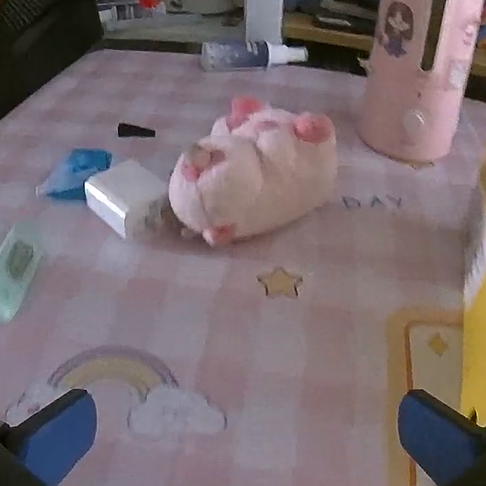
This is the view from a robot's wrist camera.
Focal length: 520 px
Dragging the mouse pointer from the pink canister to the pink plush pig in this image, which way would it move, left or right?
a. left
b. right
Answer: a.
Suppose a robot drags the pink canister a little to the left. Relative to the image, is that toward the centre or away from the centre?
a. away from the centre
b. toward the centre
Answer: b.
